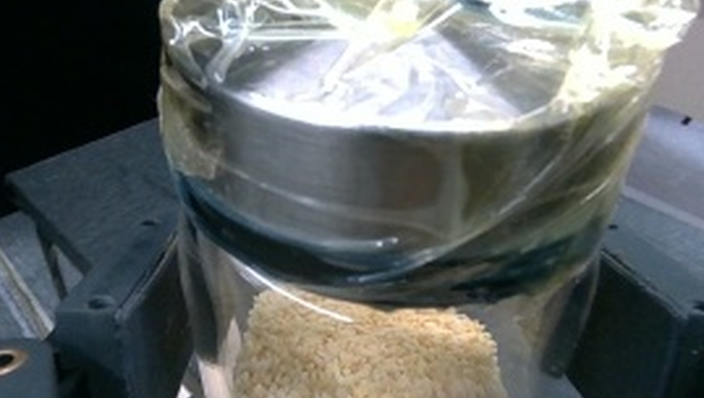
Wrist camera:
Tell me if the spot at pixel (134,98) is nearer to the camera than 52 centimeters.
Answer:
No.
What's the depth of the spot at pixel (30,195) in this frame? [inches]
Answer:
9.5 inches.
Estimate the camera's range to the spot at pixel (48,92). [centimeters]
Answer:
107.4 centimeters.
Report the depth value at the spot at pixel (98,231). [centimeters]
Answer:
22.6 centimeters.
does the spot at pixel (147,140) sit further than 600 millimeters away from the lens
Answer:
No.
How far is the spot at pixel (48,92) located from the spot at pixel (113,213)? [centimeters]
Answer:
99.5 centimeters.
